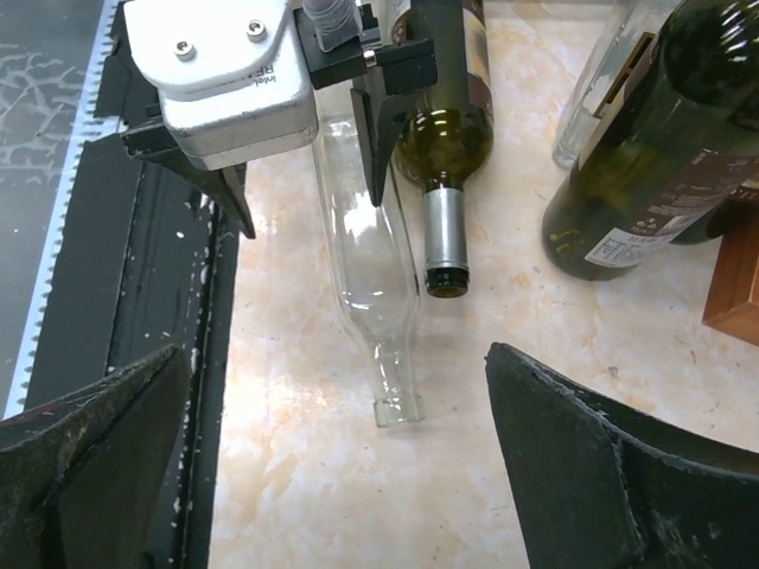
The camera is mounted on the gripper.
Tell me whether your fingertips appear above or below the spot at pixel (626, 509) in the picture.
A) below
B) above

B) above

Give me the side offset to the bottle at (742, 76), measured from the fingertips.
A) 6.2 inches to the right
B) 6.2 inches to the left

A) 6.2 inches to the right

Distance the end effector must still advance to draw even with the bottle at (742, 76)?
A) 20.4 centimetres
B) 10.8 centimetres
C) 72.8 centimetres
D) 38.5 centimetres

B) 10.8 centimetres

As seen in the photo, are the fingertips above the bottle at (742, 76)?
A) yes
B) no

B) no

